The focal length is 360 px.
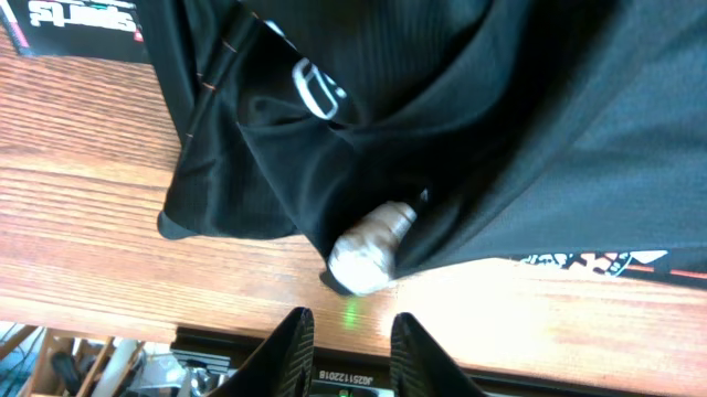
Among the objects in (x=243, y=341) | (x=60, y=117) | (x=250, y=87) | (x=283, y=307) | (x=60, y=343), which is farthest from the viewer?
(x=60, y=343)

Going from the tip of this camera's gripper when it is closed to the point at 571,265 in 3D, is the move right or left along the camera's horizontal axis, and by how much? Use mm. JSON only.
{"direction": "right", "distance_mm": 115}

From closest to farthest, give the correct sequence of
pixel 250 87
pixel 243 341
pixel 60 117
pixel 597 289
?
pixel 250 87 < pixel 60 117 < pixel 597 289 < pixel 243 341

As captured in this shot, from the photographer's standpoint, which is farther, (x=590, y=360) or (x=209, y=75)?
(x=590, y=360)

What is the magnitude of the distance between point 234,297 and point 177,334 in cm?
10.7

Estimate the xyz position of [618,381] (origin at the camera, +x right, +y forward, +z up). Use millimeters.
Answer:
(236, 318, -163)

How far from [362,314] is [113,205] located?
0.562ft

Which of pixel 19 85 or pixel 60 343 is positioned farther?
pixel 60 343

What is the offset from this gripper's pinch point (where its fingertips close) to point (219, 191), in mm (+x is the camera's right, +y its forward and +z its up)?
(-52, 46, 37)

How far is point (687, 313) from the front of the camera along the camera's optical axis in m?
0.217

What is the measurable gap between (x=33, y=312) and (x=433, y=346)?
40.0 cm

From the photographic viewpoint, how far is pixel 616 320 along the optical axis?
9.12 inches

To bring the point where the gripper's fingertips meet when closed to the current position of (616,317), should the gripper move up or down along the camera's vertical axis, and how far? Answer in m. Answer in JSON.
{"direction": "down", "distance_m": 0.042}

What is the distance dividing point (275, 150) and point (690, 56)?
5.09 inches

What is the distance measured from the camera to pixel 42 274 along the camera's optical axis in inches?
10.03

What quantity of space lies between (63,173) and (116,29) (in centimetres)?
9.4

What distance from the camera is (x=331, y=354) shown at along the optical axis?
318 mm

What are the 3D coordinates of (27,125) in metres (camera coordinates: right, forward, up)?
(-0.136, 0.147, 0.031)

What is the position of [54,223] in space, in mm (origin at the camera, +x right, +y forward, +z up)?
(-171, 202, -14)

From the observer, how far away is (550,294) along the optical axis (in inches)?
8.46

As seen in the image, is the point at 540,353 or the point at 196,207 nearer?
the point at 196,207

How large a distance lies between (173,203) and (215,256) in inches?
3.11

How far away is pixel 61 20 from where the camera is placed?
0.112m

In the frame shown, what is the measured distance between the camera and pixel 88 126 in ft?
0.475

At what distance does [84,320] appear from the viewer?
323 mm

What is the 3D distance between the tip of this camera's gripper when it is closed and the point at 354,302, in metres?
0.155

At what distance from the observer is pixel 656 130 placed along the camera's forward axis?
118 millimetres
